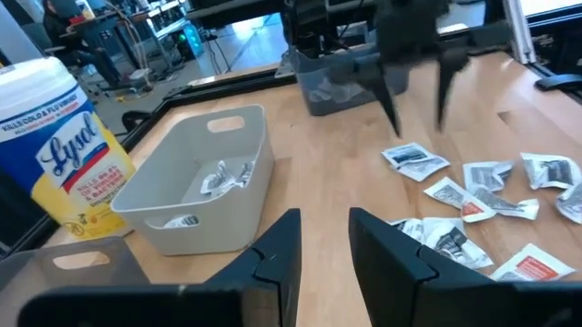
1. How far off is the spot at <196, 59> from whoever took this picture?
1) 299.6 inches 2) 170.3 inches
2)
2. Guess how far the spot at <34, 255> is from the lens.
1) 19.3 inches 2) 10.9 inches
2)
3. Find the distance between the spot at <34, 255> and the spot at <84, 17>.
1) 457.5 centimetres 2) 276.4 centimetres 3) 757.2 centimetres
1)
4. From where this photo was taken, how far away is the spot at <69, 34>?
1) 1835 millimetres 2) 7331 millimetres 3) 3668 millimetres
3)
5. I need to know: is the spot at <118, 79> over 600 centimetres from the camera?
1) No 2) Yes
1)
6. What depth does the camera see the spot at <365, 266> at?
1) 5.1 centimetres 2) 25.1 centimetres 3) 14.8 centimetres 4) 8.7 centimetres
4)
